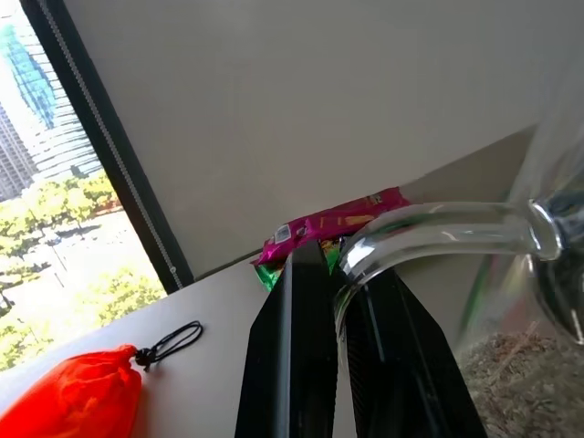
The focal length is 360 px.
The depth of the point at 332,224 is 42.1 centimetres.
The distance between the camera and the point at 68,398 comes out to 24.7 centimetres.
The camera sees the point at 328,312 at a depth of 6.6 centimetres.
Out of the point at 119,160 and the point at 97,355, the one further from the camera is the point at 119,160.
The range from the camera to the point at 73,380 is 26.1 centimetres.
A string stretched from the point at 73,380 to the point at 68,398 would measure 1.6 centimetres.
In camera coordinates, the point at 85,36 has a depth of 50.3 centimetres.
